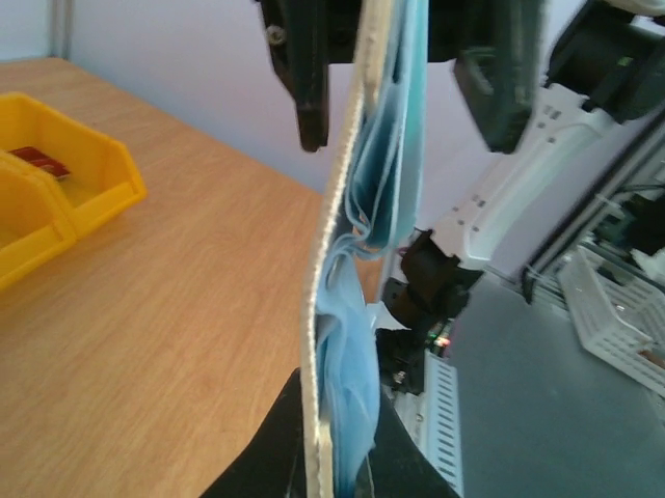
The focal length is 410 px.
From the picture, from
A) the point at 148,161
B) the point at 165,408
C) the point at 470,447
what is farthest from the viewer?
the point at 148,161

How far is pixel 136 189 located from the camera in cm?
49.2

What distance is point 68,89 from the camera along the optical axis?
0.68m

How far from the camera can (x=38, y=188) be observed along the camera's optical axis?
0.37 m

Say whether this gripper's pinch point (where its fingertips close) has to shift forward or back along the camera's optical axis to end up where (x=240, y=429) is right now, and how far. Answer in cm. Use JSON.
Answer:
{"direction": "forward", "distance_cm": 26.5}

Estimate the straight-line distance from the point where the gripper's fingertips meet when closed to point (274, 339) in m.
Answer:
0.37

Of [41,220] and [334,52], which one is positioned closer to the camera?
[334,52]

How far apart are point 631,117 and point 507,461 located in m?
0.38

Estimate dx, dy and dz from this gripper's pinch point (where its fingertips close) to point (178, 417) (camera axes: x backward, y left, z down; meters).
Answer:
(-0.249, 0.129, 0.113)

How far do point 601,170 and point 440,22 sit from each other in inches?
26.99

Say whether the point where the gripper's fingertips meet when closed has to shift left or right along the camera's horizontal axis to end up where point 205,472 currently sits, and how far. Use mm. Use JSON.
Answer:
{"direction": "left", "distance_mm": 99}

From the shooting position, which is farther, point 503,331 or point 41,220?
point 503,331

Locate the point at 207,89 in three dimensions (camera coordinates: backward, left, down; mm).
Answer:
(-748, 225, -289)

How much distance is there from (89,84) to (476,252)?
720mm

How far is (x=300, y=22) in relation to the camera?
0.09 meters

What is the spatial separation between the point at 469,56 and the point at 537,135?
0.29 m

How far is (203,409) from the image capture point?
0.36 metres

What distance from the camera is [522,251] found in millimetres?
783

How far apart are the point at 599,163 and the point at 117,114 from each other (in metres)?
0.81

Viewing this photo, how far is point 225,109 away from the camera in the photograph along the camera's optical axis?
2.482 ft

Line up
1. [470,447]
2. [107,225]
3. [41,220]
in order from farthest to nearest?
[107,225], [470,447], [41,220]

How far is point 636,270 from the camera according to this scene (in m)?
1.17

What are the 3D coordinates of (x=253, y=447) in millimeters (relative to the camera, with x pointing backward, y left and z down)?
(-60, 11, 30)

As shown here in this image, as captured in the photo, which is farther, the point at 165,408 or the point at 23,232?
the point at 23,232

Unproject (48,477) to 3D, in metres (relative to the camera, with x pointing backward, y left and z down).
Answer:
(-0.278, 0.193, 0.160)

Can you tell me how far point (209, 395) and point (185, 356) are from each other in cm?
4.7

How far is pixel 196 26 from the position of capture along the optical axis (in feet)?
2.30
